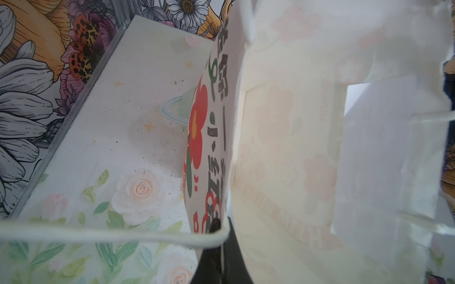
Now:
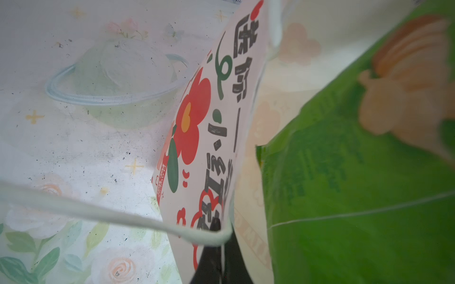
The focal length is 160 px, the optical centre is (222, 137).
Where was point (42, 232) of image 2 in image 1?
[131, 219]
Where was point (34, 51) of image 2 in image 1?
[160, 84]
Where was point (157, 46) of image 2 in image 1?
hidden
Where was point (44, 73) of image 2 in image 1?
[162, 99]
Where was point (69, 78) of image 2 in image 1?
[176, 104]
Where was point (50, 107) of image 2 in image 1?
[160, 122]
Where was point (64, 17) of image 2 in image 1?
[181, 66]
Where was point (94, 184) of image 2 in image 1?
[176, 188]
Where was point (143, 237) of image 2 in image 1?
hidden
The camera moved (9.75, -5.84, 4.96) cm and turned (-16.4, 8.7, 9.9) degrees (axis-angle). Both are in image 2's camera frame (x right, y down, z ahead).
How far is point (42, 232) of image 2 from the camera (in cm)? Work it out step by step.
Same point in image 1: (131, 219)
Lens distortion: small, but non-square pixels can throw off triangulation
Depth ≈ 26.8 cm
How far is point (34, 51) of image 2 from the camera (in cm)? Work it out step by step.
Same point in image 1: (160, 84)
Lens distortion: small, but non-square pixels can throw off triangulation
Depth ≈ 30.3 cm
